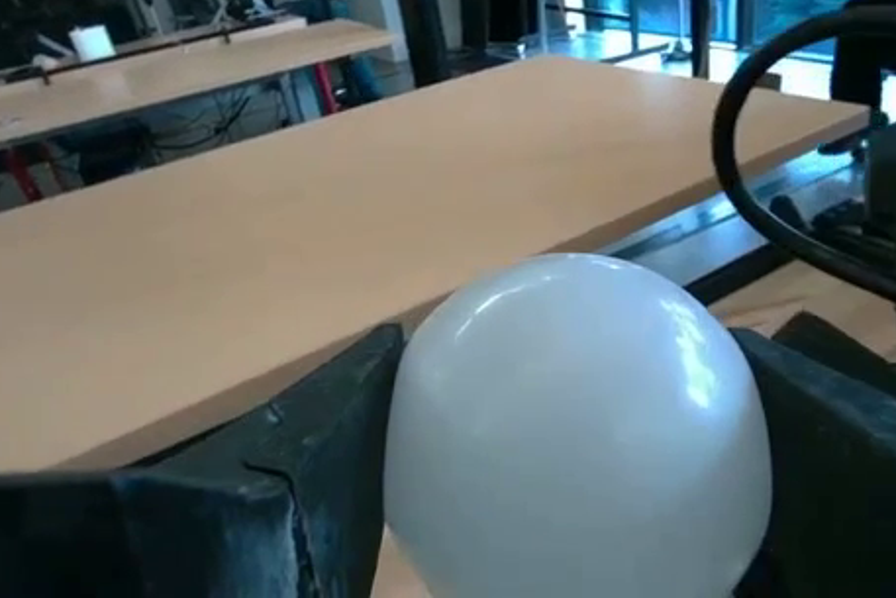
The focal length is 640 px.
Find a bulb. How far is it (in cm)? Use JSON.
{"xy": [577, 469], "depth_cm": 7.7}
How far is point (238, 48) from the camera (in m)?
2.406
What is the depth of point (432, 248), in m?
0.634
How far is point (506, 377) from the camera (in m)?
0.081
